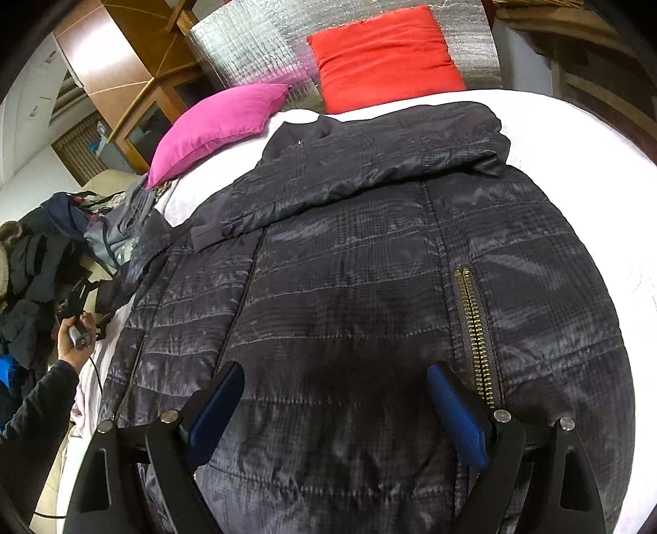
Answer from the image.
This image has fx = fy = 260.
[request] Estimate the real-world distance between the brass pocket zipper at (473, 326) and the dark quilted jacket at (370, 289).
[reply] About 6.6 cm, straight-line.
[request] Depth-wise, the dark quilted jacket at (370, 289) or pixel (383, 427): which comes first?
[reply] The nearer one is pixel (383, 427).
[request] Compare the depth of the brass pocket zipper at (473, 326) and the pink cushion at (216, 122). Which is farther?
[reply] The pink cushion sits farther back.
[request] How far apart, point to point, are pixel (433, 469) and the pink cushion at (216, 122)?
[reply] About 65.7 cm.
